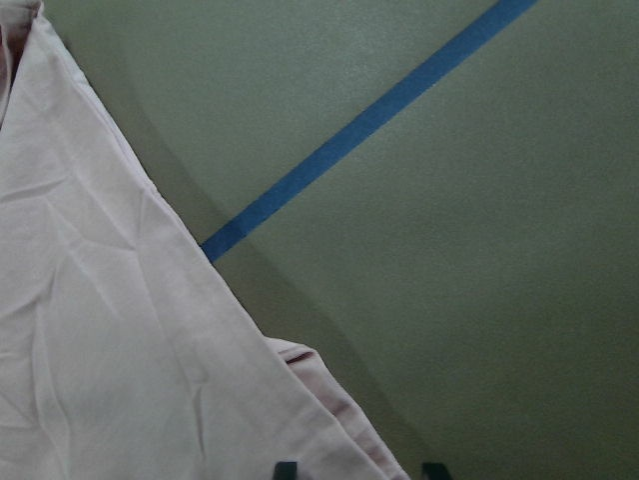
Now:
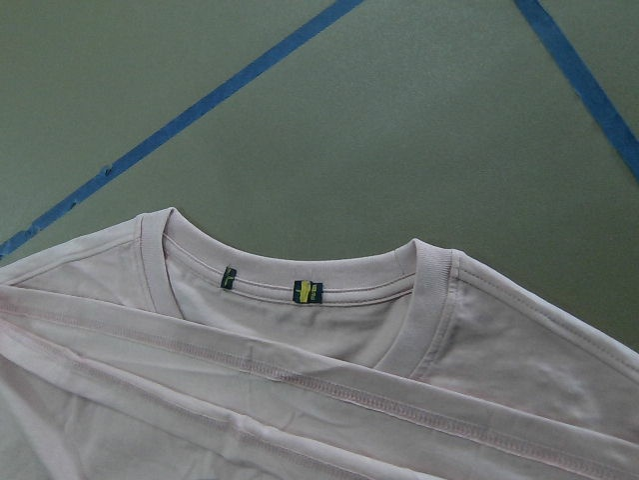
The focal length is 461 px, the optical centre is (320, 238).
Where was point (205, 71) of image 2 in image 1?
[225, 185]
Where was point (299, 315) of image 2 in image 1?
out of view
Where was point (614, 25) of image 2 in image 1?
out of view
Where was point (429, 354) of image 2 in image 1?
out of view
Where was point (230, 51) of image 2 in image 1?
[260, 154]
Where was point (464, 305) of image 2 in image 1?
out of view
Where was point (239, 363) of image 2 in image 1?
out of view
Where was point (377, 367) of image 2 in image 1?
out of view
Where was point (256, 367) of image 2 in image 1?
out of view
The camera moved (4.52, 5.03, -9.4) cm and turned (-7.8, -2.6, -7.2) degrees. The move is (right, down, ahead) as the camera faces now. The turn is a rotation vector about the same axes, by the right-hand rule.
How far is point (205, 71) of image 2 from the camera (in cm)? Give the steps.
Same point in image 1: (225, 185)
Lens distortion: small
With the camera's turn undone = (225, 185) rotated by (7.8, 2.6, 7.2) degrees = (256, 110)
Disparity in x = 256 − 205 = 51 px
Pixels from centre = 256 − 320 = -64 px
Depth = (focal length × move right − pixels from centre × move ahead) ÷ disparity = (461 × 4.52 − (-64) × (-9.4)) ÷ 51 = (2083.72 − 601.6) ÷ 51 = 1482.12 ÷ 51 = 29.1 cm
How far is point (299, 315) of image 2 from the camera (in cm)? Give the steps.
Same point in image 1: out of view, so can't triangulate
Depth ≈ 25.6 cm
